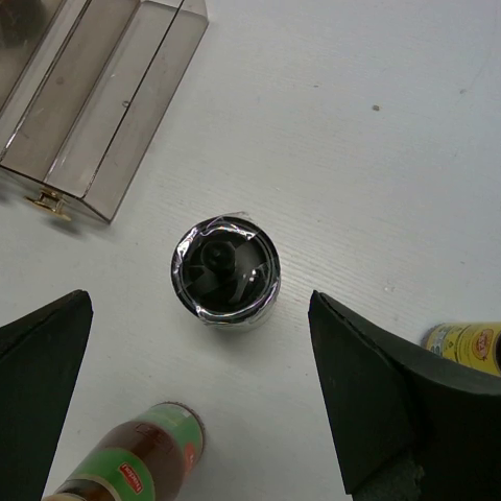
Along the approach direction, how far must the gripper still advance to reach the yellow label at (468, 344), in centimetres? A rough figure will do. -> 3 centimetres
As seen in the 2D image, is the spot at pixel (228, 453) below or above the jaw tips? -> below
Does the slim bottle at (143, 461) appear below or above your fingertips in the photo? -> below
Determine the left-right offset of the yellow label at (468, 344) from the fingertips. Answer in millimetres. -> 154 millimetres to the right
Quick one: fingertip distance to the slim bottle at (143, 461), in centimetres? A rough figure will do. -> 10 centimetres
